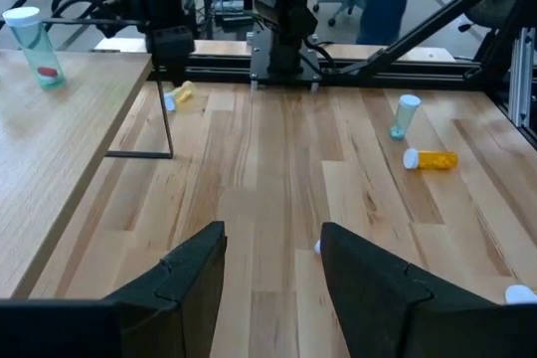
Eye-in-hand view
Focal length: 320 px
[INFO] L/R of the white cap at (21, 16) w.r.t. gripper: left
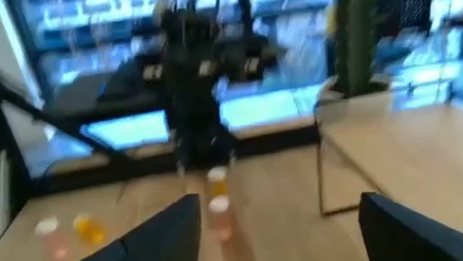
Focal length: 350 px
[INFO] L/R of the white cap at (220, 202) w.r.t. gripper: left
